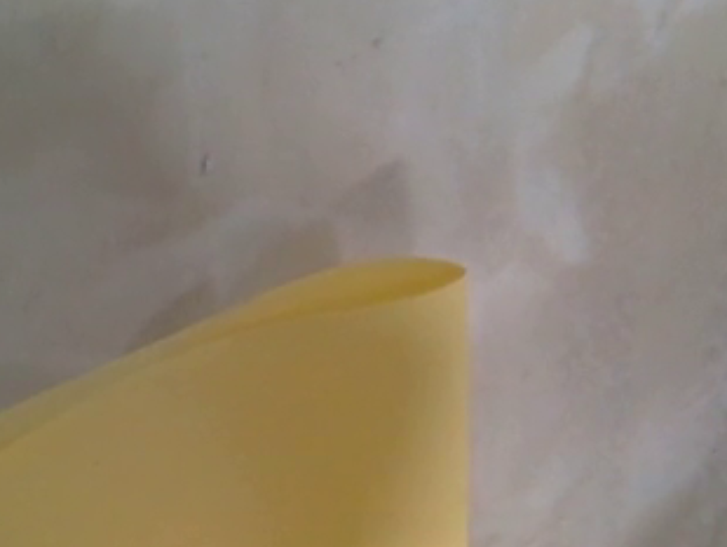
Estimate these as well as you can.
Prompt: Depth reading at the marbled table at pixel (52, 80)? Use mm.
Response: The distance from the camera to the marbled table at pixel (52, 80) is 57 mm.

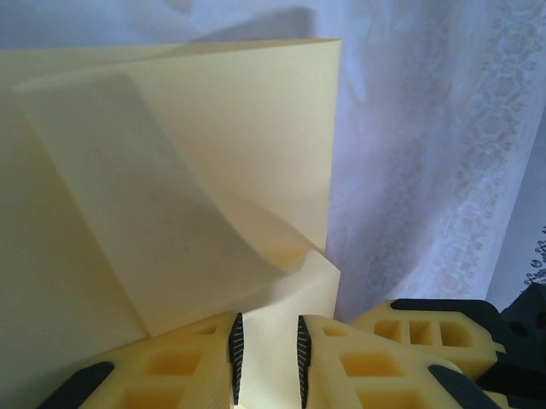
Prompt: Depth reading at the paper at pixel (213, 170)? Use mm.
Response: The distance from the camera to the paper at pixel (213, 170) is 76 mm.

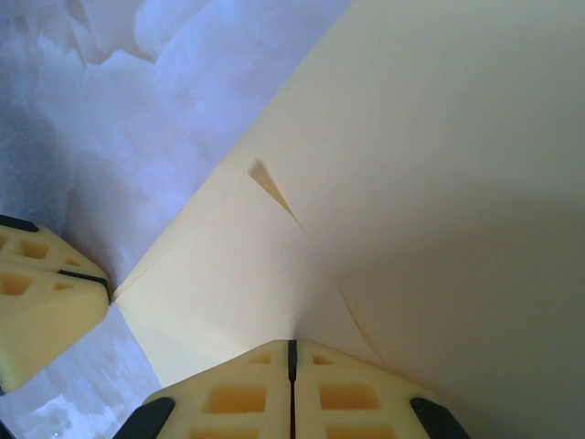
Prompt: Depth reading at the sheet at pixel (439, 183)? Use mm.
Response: The distance from the camera to the sheet at pixel (439, 183) is 65 mm.

